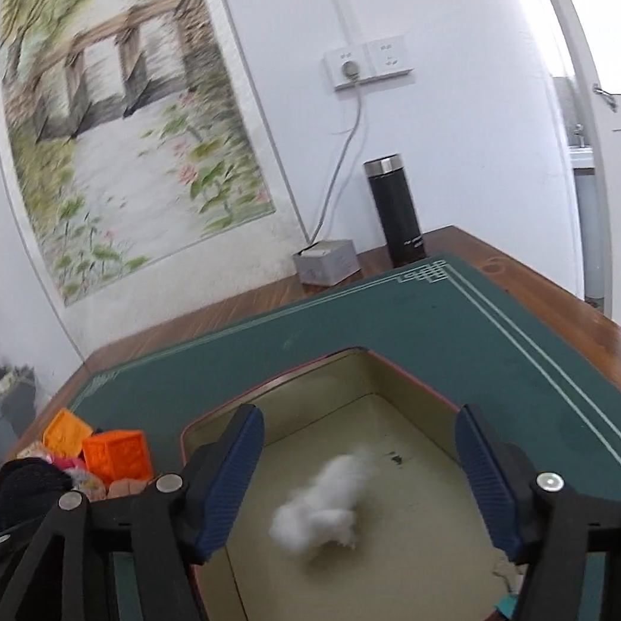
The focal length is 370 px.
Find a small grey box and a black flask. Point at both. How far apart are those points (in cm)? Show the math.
Small grey box: at (328, 260), depth ≈ 64.1 cm
Black flask: at (396, 219), depth ≈ 62.9 cm
Gap across the image ≈ 14.1 cm
Depth gap = 64.1 - 62.9 = 1.2 cm
Distance = sqrt(gap across the image^2 + depth gap^2) = sqrt(14.1^2 + 1.2^2) = 14.2 cm
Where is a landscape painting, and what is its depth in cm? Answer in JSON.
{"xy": [128, 106], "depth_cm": 60.4}
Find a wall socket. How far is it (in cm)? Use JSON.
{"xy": [369, 64], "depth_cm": 61.0}
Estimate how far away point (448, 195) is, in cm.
76.5
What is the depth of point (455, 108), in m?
0.686
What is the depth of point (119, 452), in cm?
27.4
